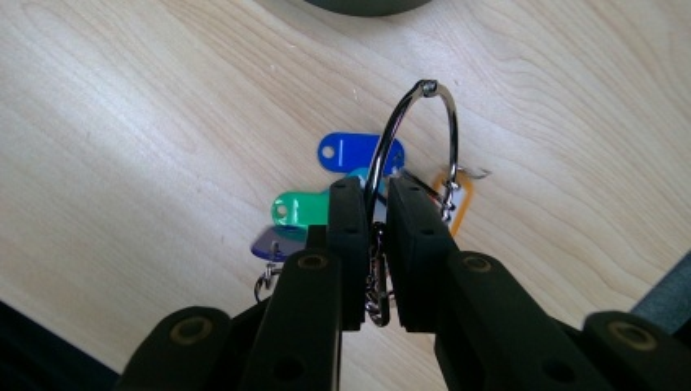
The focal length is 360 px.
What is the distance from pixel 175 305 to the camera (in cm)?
20.6

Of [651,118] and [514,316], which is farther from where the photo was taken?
[651,118]

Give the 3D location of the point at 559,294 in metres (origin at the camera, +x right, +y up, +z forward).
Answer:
(0.140, -0.064, 0.229)

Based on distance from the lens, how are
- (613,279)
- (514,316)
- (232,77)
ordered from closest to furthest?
(514,316), (232,77), (613,279)

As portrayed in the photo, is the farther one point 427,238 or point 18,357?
point 18,357

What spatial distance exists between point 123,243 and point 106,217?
1.7cm

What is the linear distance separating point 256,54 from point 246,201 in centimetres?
7.9

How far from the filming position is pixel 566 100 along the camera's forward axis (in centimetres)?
20.6

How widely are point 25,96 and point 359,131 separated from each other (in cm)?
17.2

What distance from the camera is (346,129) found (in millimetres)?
197

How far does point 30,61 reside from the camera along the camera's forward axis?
0.579 feet

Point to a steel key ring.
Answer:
(450,129)

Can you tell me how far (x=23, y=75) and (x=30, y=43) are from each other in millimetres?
16

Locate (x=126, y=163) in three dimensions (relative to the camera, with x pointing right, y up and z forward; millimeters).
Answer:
(-117, 17, 189)

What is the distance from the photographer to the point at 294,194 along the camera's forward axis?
19.4 cm

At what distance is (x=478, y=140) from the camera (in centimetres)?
20.5

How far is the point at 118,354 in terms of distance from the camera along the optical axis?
0.208 m

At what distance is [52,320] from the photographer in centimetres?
20.1
